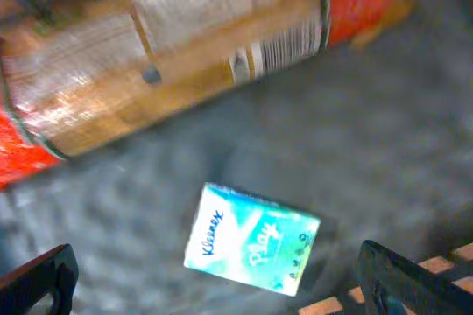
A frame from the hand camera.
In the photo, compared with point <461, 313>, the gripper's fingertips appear higher.
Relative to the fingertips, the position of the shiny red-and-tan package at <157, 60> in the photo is higher.
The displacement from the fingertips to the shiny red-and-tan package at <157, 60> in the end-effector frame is 1.3 in to the left, 2.0 in up and 3.5 in forward.
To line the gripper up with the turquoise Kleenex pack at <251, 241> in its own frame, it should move 0.9 in to the right and 2.4 in down.
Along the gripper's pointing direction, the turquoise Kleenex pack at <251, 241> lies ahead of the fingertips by 3.0 in.
